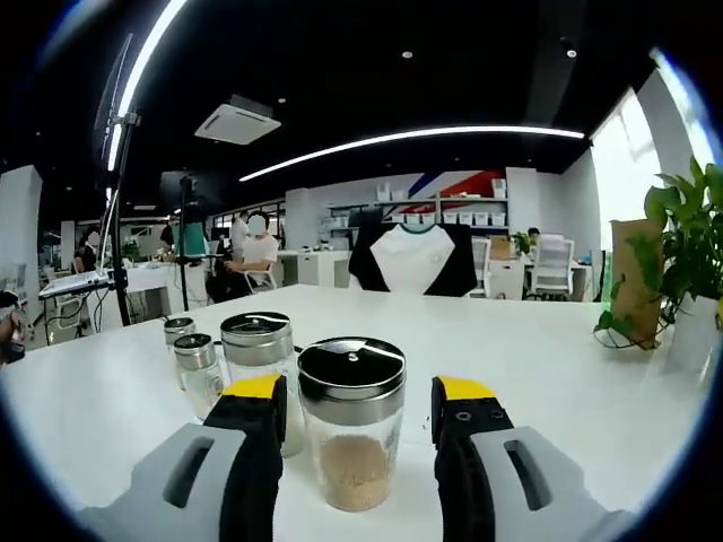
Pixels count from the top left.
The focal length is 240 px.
Of the surface at <524, 149> and the surface at <395, 234>, the one farther from the camera is the surface at <524, 149>.
In the real scene, the surface at <547, 230> and the surface at <482, 280> are separated by 3.0 meters, point to point.
In the comparison between the surface at <482, 280> and the surface at <498, 316>, the closer to the camera is the surface at <498, 316>.
The depth of the surface at <530, 160> is 3.6 meters.
The camera sees the surface at <547, 230> at a depth of 3.5 meters.
In this image, the depth of the surface at <202, 359> is roughly 0.2 meters.
